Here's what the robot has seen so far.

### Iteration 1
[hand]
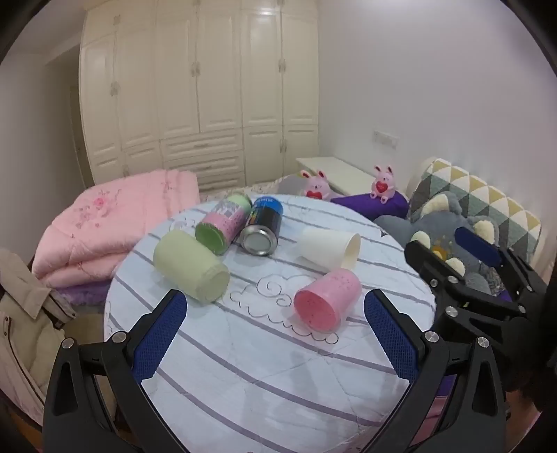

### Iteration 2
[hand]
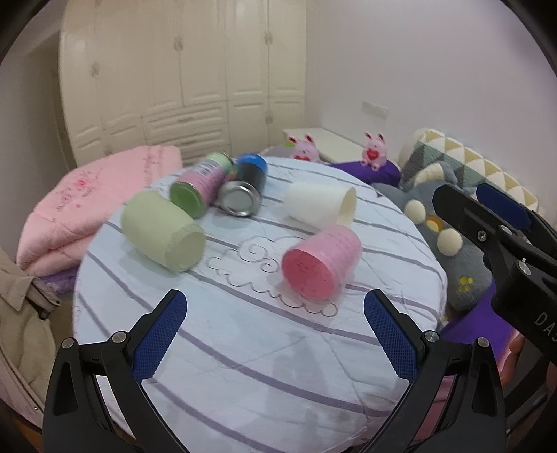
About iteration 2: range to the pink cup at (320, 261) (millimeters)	183
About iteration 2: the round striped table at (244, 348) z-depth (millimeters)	171

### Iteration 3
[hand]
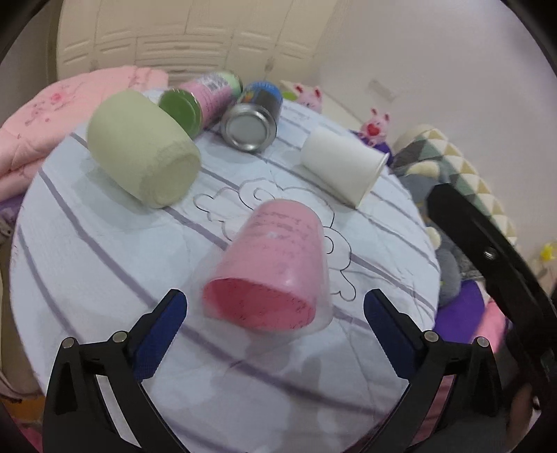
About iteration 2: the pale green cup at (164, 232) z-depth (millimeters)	212

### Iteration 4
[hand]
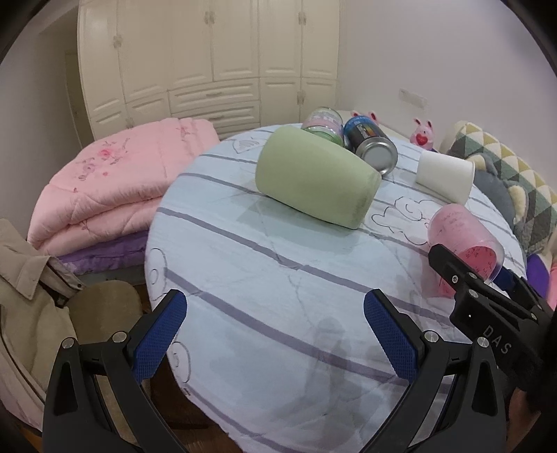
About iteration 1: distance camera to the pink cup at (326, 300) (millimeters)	221
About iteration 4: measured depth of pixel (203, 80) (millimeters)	1410
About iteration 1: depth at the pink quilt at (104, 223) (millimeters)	753
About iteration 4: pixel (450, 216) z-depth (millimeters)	137
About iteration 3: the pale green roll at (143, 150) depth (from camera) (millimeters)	122
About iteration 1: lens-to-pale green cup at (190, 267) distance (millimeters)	264
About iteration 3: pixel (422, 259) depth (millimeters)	222
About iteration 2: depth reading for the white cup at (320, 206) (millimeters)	259
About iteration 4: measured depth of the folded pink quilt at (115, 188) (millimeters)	561
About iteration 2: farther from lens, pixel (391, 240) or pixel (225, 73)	pixel (225, 73)
